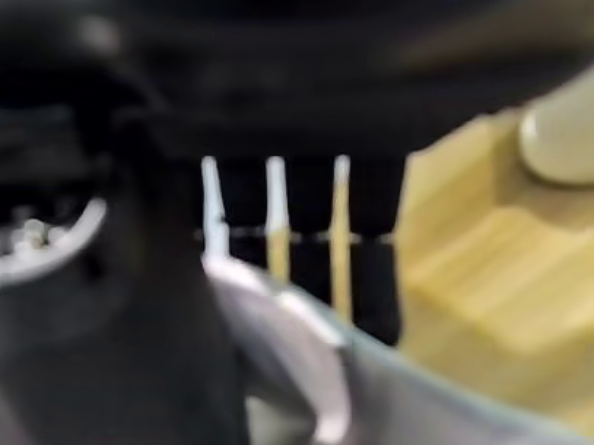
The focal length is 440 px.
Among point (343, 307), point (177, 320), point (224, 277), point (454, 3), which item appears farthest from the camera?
point (343, 307)

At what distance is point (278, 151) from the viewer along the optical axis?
7.1 cm

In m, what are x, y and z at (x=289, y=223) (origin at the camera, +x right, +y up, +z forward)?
(-0.002, 0.000, 0.124)

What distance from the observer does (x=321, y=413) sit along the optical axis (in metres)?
0.102

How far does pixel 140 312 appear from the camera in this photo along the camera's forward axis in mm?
63

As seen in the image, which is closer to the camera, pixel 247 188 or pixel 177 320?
pixel 177 320

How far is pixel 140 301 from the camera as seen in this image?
0.062m

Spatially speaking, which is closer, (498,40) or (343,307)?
(498,40)

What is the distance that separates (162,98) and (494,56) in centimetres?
4.0

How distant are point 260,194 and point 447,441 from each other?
0.269 feet

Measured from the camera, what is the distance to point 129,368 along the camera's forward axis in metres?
0.064

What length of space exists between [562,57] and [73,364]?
0.074 meters

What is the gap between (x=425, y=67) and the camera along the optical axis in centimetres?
5.2

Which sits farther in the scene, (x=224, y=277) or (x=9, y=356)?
(x=224, y=277)

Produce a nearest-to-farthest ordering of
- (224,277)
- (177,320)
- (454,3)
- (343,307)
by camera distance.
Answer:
(454,3) → (177,320) → (224,277) → (343,307)

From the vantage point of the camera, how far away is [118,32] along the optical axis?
0.048 meters

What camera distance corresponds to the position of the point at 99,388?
0.209 feet

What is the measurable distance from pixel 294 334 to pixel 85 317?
4.5cm

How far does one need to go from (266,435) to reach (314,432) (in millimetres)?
12

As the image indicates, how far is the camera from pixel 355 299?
0.392 feet

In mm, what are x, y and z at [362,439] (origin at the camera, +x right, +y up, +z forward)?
(16, -53, 105)

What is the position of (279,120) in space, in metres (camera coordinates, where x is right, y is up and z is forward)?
(-0.002, 0.014, 0.061)

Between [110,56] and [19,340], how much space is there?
1.48 inches
